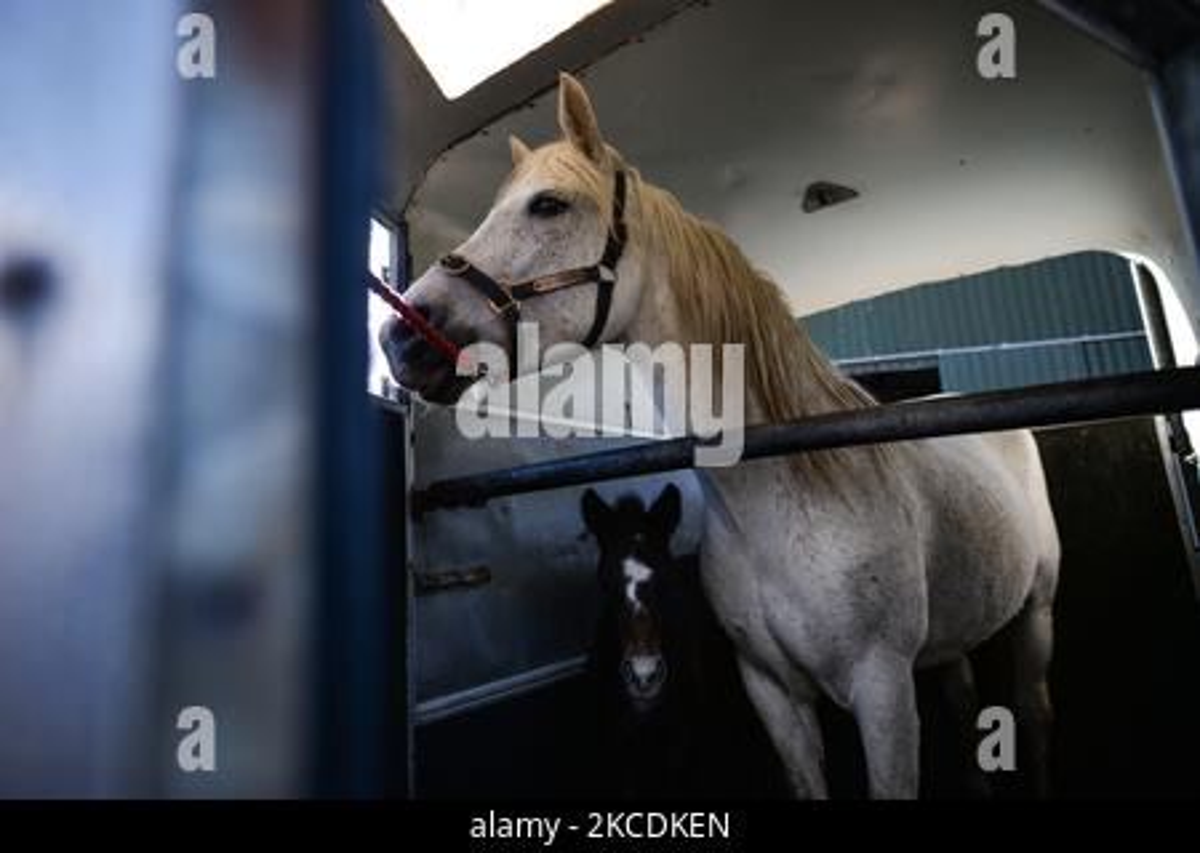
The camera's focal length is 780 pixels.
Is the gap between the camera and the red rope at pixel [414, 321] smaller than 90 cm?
No.
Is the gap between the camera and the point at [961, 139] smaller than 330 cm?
Yes.
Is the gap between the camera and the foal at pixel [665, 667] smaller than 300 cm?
Yes.
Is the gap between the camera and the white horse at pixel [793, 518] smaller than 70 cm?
No.
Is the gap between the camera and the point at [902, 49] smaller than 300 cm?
Yes.
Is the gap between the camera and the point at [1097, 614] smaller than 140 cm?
No.
